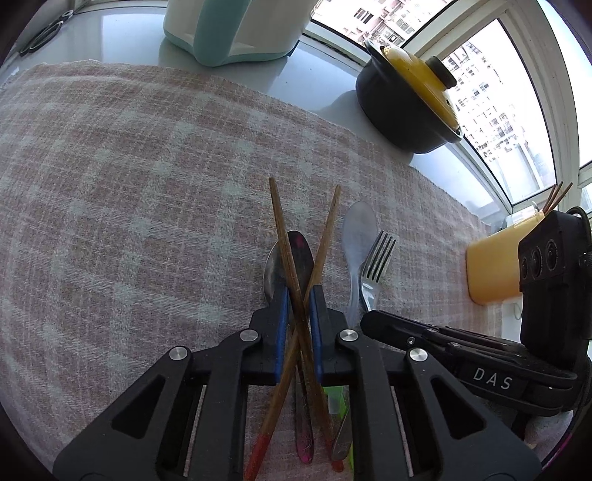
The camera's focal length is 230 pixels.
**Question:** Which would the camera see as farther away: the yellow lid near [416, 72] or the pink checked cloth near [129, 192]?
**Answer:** the yellow lid

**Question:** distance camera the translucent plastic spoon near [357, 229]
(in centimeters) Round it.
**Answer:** 18 cm

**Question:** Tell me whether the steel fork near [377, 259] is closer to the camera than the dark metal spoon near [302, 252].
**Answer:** no

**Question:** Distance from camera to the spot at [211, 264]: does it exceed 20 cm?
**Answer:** no

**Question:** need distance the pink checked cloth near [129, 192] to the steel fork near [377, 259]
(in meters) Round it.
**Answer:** 0.18 m

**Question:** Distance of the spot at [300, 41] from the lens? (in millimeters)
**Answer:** 266 mm

